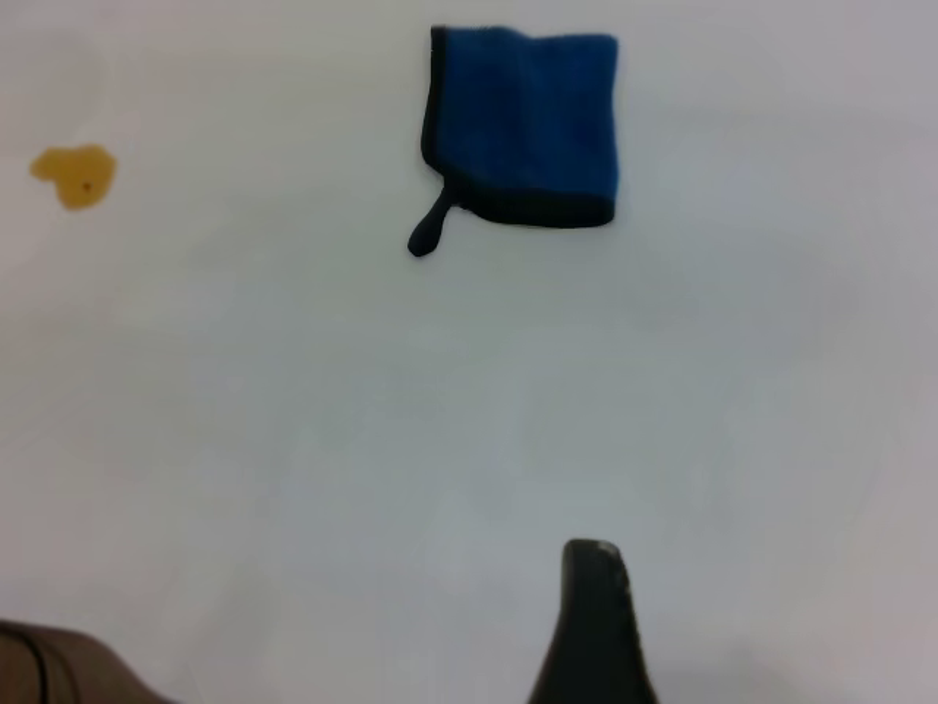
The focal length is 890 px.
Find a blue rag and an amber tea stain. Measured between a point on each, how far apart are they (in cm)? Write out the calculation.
Blue rag: pixel (519, 125), depth ≈ 50.7 cm
Amber tea stain: pixel (79, 172), depth ≈ 53.6 cm
Gap in the image plane ≈ 26.1 cm
Depth gap = 53.6 - 50.7 = 2.9 cm
Straight-line distance = √(gap in the image plane² + depth gap²) = √(26.1² + 2.9²) = 26.3 cm
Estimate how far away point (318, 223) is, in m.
0.51
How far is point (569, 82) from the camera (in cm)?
51.4
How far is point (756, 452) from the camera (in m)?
0.45
